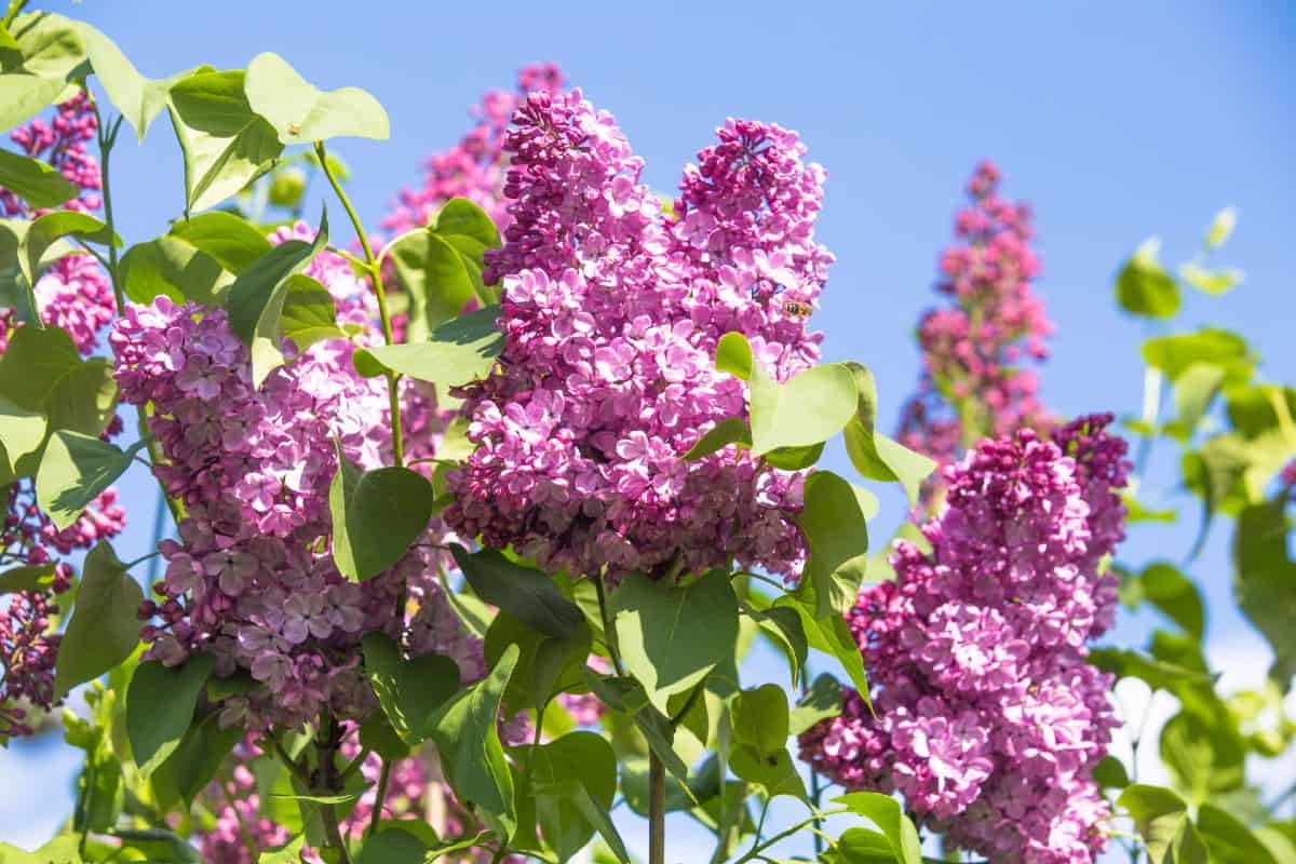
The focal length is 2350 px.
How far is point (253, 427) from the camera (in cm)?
88.5
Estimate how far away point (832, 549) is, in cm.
84.9
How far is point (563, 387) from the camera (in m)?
0.874
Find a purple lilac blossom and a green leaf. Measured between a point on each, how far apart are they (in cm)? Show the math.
Purple lilac blossom: pixel (277, 504), depth ≈ 88.5 cm
Green leaf: pixel (478, 747), depth ≈ 83.0 cm
Offset in the image plane ≈ 11.6 cm
Depth offset = 88.5 − 83.0 = 5.5 cm
Distance = √(offset in the image plane² + depth offset²) = √(11.6² + 5.5²) = 12.8 cm
